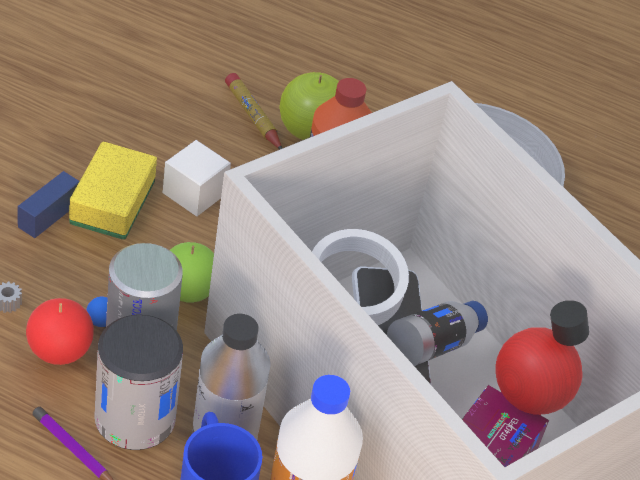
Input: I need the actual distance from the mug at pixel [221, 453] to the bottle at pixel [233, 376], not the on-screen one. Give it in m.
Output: 0.07 m
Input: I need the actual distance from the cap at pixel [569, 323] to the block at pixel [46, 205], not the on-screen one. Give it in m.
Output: 0.54 m
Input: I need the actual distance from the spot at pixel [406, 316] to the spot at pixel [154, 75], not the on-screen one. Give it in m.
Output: 0.50 m
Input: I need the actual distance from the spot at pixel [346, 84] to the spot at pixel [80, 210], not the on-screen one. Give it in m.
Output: 0.30 m
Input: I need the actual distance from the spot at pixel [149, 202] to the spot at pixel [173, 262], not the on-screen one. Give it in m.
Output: 0.23 m
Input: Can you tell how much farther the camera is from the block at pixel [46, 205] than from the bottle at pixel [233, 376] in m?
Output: 0.22 m
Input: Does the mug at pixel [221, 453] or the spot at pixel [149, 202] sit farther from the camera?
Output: the spot at pixel [149, 202]
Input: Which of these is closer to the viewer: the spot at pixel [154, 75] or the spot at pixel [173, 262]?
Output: the spot at pixel [173, 262]
